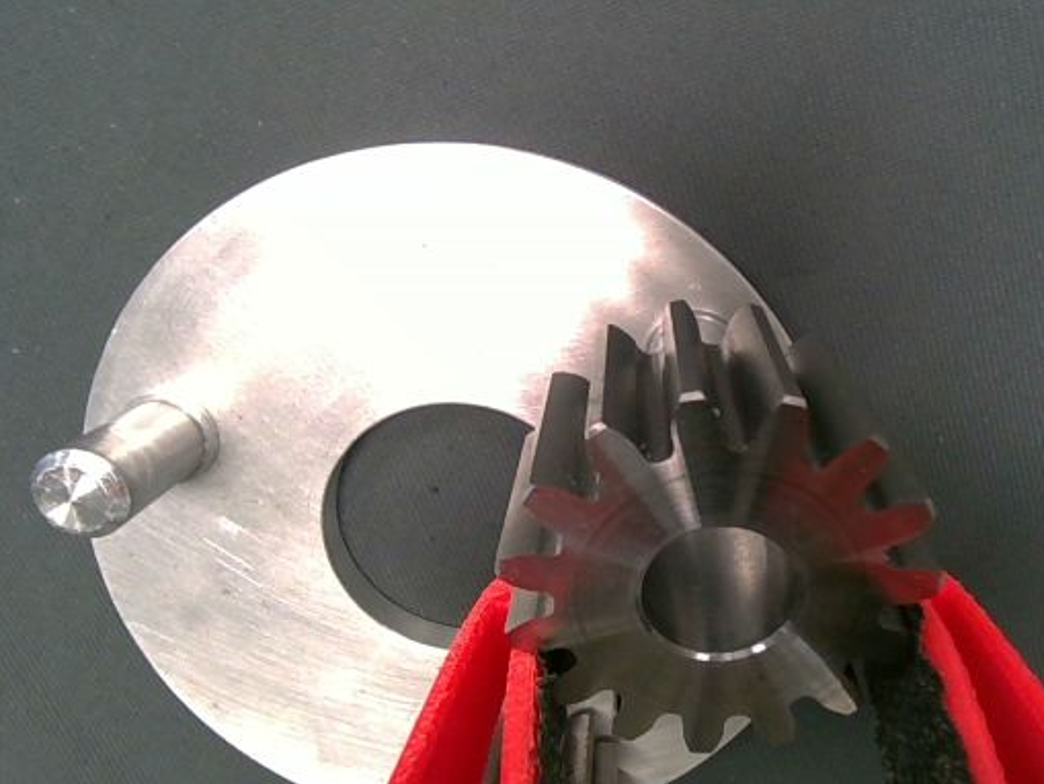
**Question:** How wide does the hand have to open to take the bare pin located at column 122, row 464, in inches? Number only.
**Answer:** 0.6

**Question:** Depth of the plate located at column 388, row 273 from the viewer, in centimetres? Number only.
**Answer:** 13.3

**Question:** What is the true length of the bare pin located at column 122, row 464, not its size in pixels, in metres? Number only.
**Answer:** 0.030

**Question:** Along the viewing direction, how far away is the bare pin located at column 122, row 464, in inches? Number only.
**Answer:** 4.6

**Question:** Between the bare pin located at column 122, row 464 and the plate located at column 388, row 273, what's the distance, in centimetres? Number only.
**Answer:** 5.0

